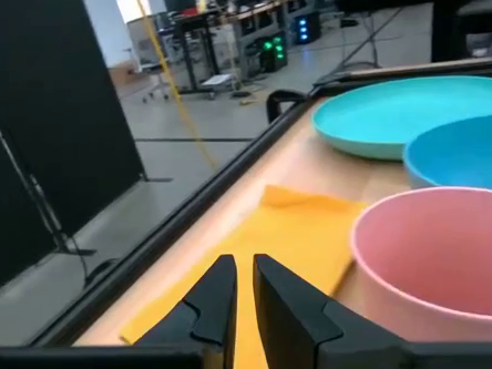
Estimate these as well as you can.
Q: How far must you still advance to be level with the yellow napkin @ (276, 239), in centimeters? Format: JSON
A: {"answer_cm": 19.0}
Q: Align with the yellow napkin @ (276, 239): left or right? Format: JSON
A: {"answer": "right"}
